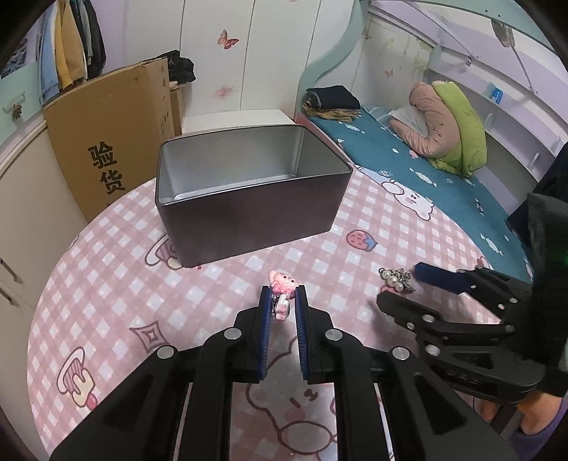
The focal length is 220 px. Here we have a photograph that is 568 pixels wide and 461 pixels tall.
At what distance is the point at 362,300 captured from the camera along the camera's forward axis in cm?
16.7

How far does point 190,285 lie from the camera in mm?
157

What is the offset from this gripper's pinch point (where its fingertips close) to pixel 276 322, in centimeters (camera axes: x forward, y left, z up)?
(1.8, 0.7, -2.6)

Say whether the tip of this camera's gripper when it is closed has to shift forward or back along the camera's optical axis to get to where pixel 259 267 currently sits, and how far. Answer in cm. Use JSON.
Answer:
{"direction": "forward", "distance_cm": 4.6}

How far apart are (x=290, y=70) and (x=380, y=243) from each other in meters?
1.436

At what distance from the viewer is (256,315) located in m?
0.095

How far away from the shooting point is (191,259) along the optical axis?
16.1cm

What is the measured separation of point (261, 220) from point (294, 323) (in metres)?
0.079

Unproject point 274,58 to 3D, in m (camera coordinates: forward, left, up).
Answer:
(1.037, 0.067, 1.125)

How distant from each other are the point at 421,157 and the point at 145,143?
1448 millimetres

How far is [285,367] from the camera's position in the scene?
0.421ft

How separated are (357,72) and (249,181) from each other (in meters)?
1.612

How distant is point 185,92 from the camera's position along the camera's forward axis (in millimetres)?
1036

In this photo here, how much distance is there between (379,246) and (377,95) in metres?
1.790

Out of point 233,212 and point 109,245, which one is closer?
point 233,212

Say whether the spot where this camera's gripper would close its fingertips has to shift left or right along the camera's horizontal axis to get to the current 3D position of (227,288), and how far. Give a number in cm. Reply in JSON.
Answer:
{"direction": "left", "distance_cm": 4.4}

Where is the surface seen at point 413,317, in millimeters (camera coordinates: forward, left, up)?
(118, -83, -52)

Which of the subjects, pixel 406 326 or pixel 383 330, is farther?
pixel 383 330

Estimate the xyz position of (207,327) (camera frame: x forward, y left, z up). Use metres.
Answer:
(0.138, 0.055, -0.063)

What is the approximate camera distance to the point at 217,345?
0.073 meters

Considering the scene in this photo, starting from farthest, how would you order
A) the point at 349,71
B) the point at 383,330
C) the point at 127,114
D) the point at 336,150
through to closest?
the point at 349,71
the point at 336,150
the point at 127,114
the point at 383,330

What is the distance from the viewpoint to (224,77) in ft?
3.460

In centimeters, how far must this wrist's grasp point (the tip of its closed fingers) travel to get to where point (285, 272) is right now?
4.6

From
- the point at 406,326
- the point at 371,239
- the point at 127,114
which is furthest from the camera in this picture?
the point at 127,114

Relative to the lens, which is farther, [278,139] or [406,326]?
[278,139]

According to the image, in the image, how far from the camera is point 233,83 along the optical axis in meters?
1.105

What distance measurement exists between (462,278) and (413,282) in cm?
5.2
